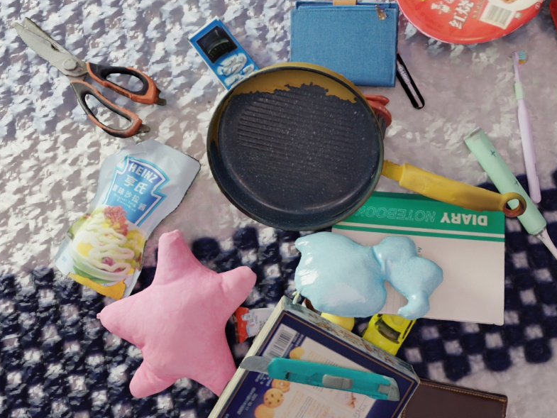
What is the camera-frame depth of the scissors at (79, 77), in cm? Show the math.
Edge pixels: (15, 22), (161, 105)
Actual size parallel to the image plane ≈ 20.9 cm
Apparent size = √((161 − 15)² + (105 − 22)²) = 168 px
Focal length ≈ 650 px
Distance from the camera = focal length × actual size ÷ apparent size = 650 × 20.9 ÷ 168 = 80.9 cm
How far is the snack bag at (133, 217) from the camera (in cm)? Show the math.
Edge pixels: (163, 143), (83, 285)
Actual size parallel to the image plane ≈ 19.6 cm
Apparent size = √((163 − 83)² + (285 − 143)²) = 163 px
Distance from the camera = focal length × actual size ÷ apparent size = 650 × 19.6 ÷ 163 = 78.2 cm
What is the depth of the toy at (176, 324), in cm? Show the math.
Edge pixels: (167, 232), (166, 388)
Actual size parallel to the image plane ≈ 18.0 cm
Apparent size = √((167 − 166)² + (388 − 232)²) = 156 px
Distance from the camera = focal length × actual size ÷ apparent size = 650 × 18.0 ÷ 156 = 75.0 cm
